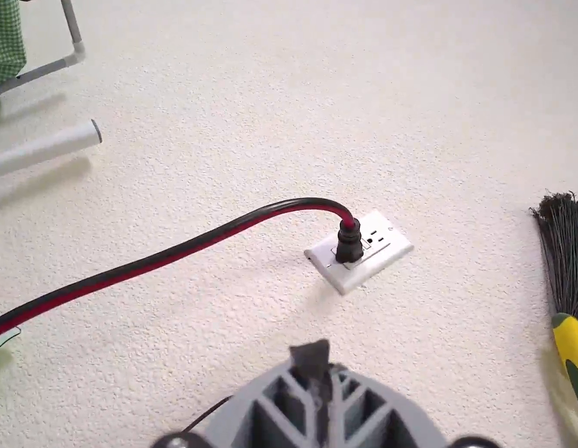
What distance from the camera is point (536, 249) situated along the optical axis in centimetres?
49.1

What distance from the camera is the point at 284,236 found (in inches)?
18.84

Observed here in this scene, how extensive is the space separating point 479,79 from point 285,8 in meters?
0.397

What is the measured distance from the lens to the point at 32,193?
49.5 cm

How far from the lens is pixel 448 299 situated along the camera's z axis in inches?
17.34

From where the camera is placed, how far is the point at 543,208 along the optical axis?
519 millimetres

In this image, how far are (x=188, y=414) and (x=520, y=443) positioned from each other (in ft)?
1.003

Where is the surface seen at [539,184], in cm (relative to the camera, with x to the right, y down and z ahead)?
(35.9, -6.1, 56.6)

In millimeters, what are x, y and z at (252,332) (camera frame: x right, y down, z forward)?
(-37, 104, 405)

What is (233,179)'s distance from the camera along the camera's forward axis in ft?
1.729

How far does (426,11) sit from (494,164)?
0.473 metres

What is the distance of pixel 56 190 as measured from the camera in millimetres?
499

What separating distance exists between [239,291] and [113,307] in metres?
0.125

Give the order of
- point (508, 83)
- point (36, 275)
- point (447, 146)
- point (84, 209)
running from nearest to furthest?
point (36, 275) < point (84, 209) < point (447, 146) < point (508, 83)

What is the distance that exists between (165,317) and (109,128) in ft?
0.982

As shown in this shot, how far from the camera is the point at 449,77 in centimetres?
71.7

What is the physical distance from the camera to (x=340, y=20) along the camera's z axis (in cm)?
80.6

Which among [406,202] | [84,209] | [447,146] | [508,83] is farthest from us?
[508,83]

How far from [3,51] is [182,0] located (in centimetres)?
39.0

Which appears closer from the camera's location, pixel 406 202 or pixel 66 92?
pixel 406 202

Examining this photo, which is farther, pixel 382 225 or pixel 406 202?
pixel 406 202

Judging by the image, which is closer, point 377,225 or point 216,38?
point 377,225

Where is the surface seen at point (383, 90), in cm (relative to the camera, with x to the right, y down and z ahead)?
(15.0, -21.7, 67.1)
